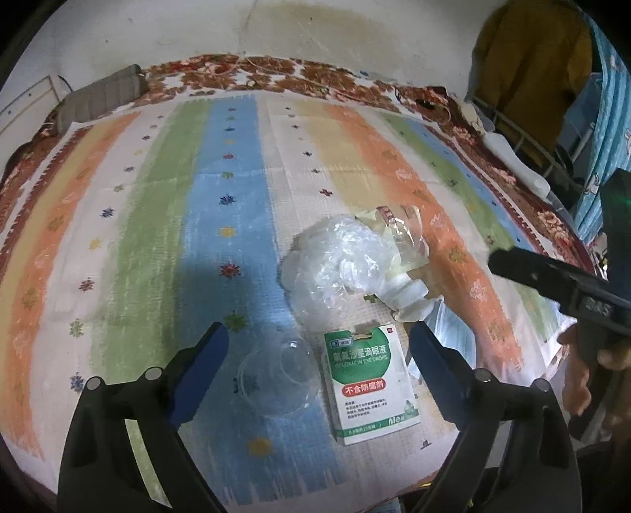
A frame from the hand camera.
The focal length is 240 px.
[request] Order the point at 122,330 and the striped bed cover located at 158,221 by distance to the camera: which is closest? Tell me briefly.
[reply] The point at 122,330, by the look of it.
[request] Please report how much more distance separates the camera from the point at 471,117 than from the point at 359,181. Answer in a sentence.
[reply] The gap is 465 millimeters.
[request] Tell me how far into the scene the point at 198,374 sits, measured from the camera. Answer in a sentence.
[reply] It's 76 millimeters away.
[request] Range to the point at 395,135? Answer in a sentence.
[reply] I'd estimate 592 millimeters.
